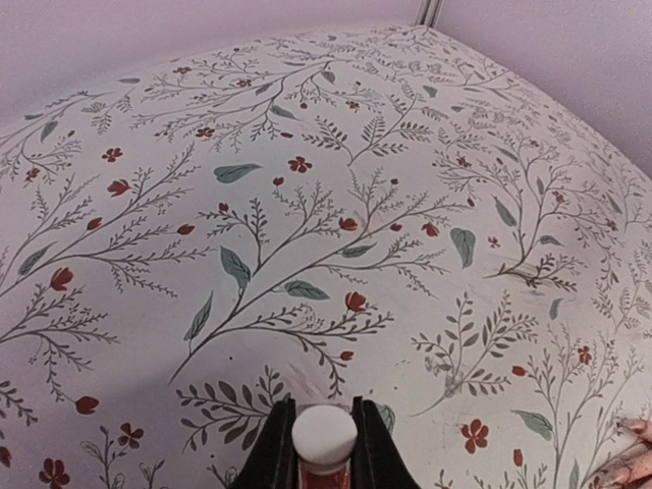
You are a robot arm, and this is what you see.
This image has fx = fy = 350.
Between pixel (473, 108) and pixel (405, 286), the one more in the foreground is pixel (405, 286).
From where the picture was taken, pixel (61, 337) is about 0.14 m away.
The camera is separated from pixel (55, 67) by 0.26 m.
